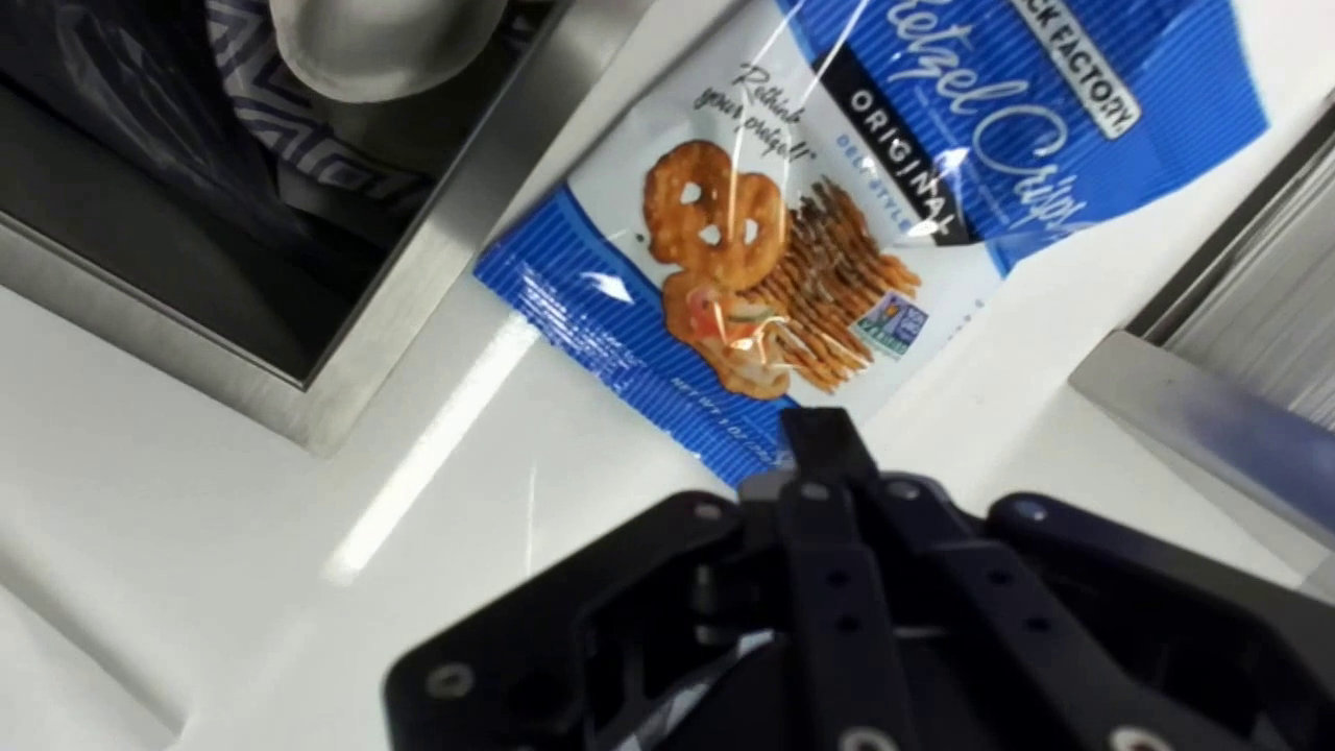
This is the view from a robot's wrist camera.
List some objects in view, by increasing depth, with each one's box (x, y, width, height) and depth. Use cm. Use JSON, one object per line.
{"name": "blue pretzel bag", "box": [476, 0, 790, 484], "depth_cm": 20.9}
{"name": "black plastic bag", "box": [0, 0, 312, 256], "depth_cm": 35.2}

